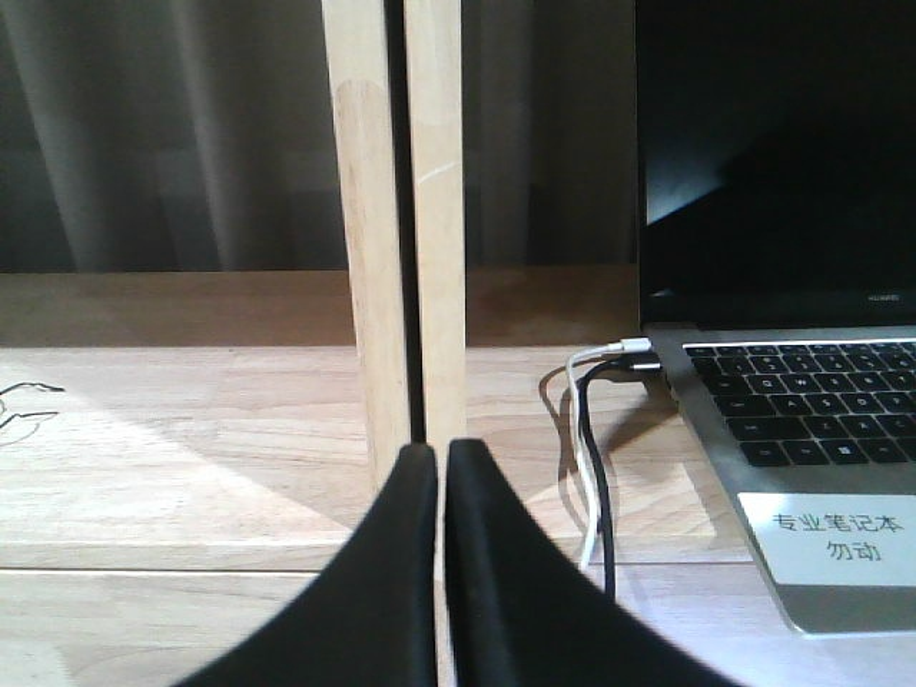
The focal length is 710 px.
1. Give me the depth of the small white sticker at (x=853, y=540). (Unit: centimetres)
About 30.4 centimeters
2. The small white sticker at (x=853, y=540), left or right of the fingertips, and how much (centimetres)?
17.7 centimeters to the right
